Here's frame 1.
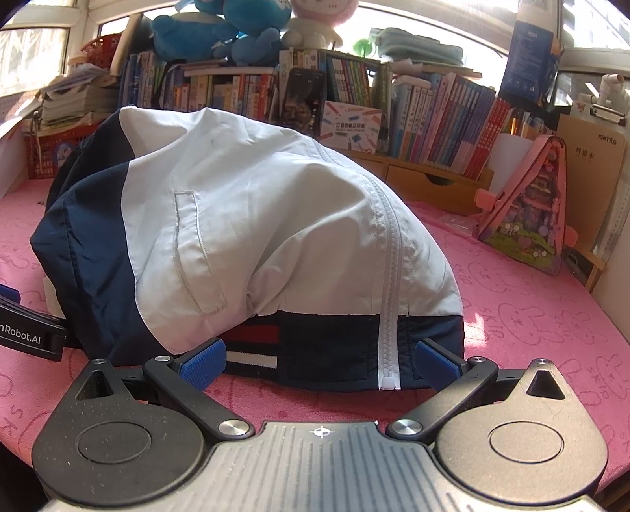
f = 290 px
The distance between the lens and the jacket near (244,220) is 7.7 inches.
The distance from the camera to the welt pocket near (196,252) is 7.4 inches.
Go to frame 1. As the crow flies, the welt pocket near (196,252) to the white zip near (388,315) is 5.5 inches.
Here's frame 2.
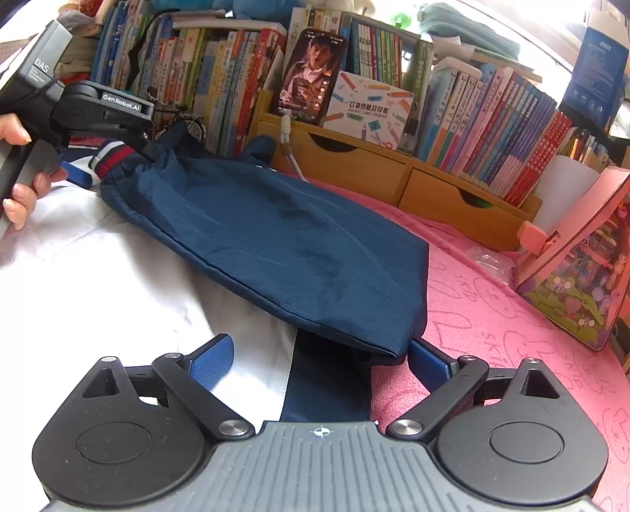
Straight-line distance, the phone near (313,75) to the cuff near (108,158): 12.6 inches.
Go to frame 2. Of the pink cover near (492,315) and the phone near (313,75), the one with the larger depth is the phone.
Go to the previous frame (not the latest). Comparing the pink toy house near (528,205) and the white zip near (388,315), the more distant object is the pink toy house.
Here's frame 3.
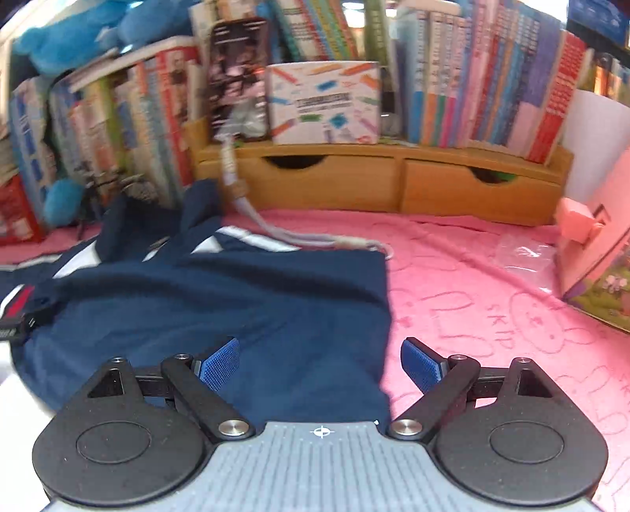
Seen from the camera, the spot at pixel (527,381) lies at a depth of 2.8 inches.
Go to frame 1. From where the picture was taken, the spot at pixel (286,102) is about 21.2 inches away.
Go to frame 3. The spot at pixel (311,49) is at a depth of 11.4 inches.
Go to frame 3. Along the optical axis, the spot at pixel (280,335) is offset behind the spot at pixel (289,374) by 1.0 inches.
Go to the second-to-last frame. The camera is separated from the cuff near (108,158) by 9.1 inches.
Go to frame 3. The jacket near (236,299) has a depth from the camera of 8.7 inches.
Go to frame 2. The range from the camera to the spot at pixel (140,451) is 1.6 inches.
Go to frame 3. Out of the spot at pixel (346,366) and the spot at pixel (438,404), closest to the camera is the spot at pixel (438,404).
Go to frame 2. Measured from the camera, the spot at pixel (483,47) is 13.6 inches away.
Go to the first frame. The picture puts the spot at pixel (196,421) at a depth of 2.3 inches.
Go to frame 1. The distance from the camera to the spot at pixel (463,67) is 19.1 inches.
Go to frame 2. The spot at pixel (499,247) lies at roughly 17.2 inches from the camera.
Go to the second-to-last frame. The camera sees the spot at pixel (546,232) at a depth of 14.5 inches.
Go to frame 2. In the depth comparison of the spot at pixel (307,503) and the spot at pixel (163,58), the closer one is the spot at pixel (307,503).
